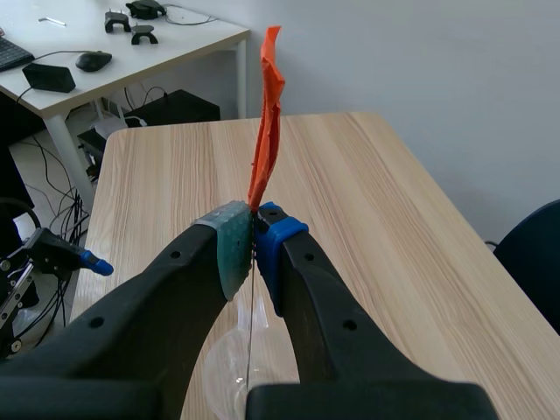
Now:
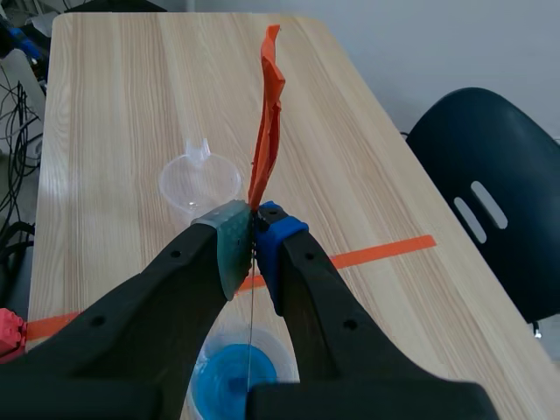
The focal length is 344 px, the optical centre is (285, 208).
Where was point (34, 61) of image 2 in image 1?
[92, 164]
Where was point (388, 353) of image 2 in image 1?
on the gripper
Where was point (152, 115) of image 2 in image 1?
hidden
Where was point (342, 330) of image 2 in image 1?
on the gripper
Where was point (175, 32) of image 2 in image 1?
[226, 143]
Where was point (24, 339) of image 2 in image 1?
out of view
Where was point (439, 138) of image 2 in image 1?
[543, 257]
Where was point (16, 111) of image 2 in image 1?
[72, 209]
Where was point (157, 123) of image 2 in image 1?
hidden
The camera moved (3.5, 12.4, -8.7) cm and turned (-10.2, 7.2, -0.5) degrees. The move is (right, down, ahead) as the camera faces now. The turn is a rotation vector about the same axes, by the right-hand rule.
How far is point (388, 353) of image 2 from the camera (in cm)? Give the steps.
In image 1: it moves with the camera, so can't triangulate
Depth ≈ 6.0 cm
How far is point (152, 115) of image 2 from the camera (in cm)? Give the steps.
In image 1: hidden, so can't triangulate
Depth ≈ 58.4 cm
